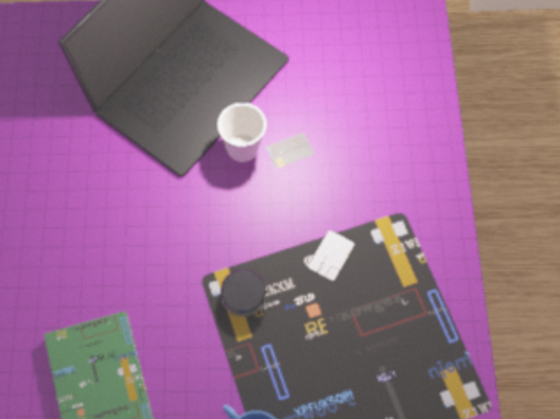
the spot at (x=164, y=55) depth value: 1.6 metres
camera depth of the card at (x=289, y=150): 1.5 metres
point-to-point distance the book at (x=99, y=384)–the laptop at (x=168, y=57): 0.7 metres
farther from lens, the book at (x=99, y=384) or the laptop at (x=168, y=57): the laptop
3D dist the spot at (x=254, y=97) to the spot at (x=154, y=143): 0.2 metres
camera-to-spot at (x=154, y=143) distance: 1.5 metres
